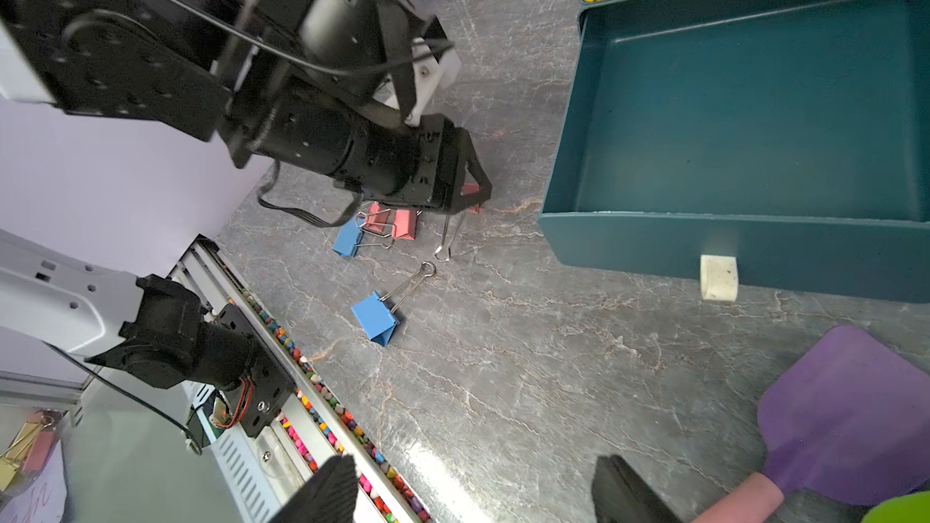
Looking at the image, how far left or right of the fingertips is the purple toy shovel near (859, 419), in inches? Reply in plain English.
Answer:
Seen from the wrist camera, the purple toy shovel near (859, 419) is offset from the fingertips by 8.9in right.
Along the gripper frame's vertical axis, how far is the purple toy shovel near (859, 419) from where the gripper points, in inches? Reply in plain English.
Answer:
The gripper's vertical error to the purple toy shovel near (859, 419), expressed in its own frame, is 2.9in down.
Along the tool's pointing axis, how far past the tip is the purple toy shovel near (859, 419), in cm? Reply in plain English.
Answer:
In the gripper's forward direction, the gap from the tips to the purple toy shovel near (859, 419) measures 8.9cm.
